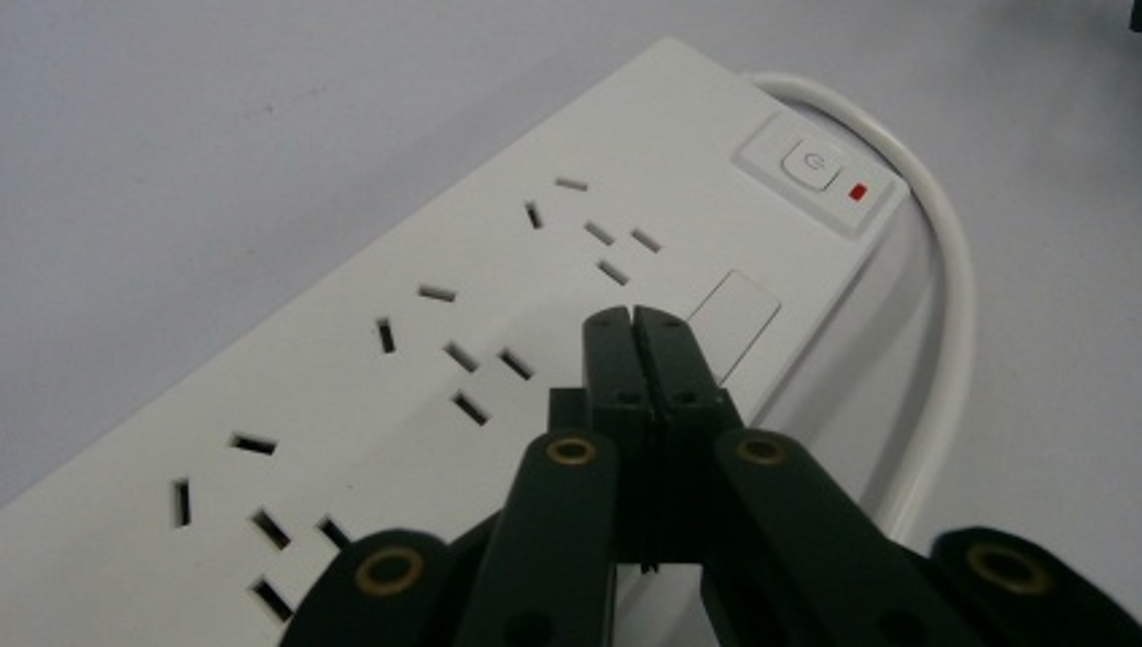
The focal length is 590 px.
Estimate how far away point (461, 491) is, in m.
0.104
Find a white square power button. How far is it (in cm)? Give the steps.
Position in the image: (812, 163)
Endpoints: (795, 151), (833, 176)
Size in the image = sqrt((833 - 795)^2 + (176 - 151)^2) = 45 px
Real size: about 1.2 cm
Distance from the camera = focal length * real size / size in the image = 590 * 1.2 / 45 = 15.7 cm
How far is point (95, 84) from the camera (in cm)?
17.1
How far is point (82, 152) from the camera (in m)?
0.159
